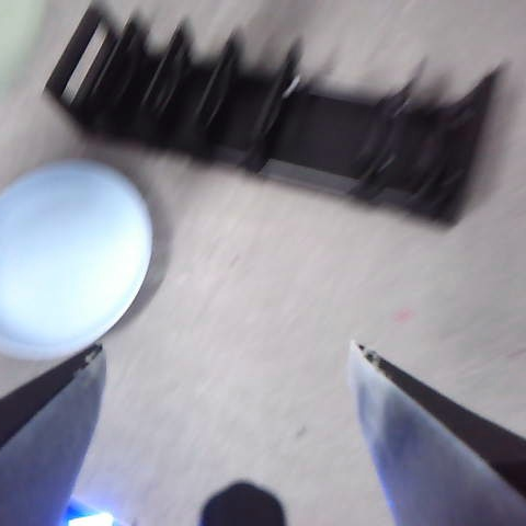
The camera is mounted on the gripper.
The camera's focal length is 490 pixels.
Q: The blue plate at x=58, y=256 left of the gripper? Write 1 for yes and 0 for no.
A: 1
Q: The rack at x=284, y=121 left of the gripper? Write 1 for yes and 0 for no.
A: 0
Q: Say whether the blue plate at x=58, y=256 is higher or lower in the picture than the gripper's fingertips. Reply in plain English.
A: The blue plate at x=58, y=256 is higher in the picture.
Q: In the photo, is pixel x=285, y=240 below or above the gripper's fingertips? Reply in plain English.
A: In the photo, pixel x=285, y=240 is above the gripper's fingertips.
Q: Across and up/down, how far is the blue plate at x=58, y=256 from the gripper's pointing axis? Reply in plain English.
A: You'd move 18.4 cm left and 10.9 cm down.
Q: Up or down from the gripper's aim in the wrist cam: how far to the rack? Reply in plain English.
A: Move 2.4 cm up.
